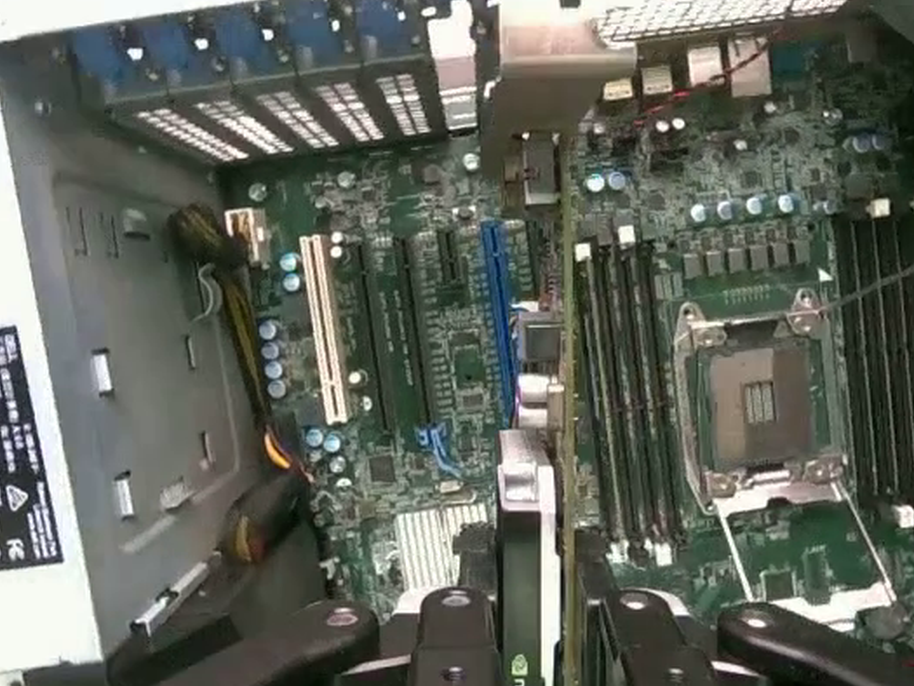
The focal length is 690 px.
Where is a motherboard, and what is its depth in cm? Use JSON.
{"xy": [756, 289], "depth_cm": 32.6}
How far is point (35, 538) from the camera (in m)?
0.184
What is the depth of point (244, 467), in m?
0.307
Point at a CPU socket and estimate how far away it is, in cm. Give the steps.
Location: (756, 375)
Edges: (749, 316), (769, 500)
Span in the image = sqrt((769 - 749)**2 + (500 - 316)**2) = 185 px
Physical span ~ 8.7 cm
Depth = focal length * physical span / span in the image = 690 * 8.7 / 185 = 32.4 cm
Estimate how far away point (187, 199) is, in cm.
28.5
